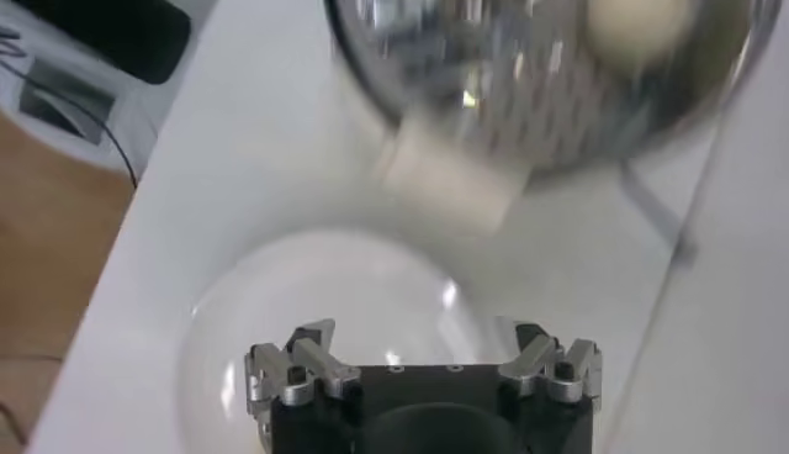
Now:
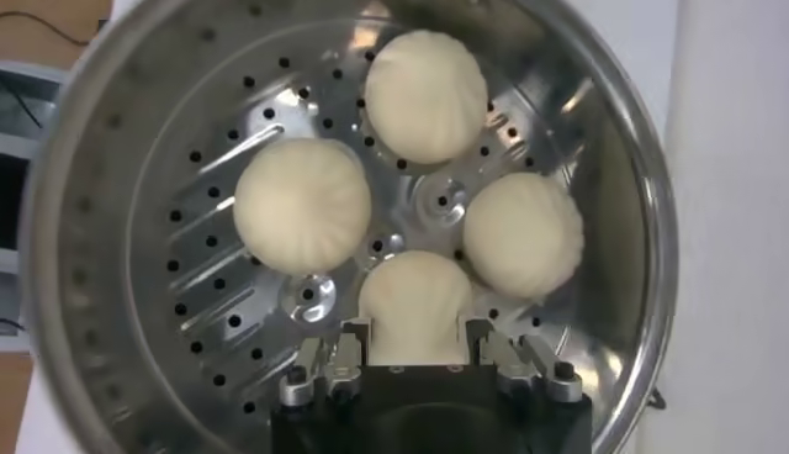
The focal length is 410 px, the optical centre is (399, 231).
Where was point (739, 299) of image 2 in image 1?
out of view
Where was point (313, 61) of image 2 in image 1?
out of view
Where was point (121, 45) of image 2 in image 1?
out of view
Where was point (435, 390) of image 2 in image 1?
on the gripper
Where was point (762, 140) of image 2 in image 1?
out of view
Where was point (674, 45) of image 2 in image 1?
out of view
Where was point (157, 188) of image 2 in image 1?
out of view
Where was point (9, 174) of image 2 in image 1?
out of view
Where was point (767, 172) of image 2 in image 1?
out of view
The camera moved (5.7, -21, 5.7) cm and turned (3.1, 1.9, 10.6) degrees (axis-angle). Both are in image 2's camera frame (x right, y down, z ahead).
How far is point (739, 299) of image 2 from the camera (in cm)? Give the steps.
In image 1: out of view, so can't triangulate
Depth ~ 43.4 cm
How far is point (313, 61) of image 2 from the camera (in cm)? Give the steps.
In image 1: out of view, so can't triangulate
Depth ~ 25.1 cm
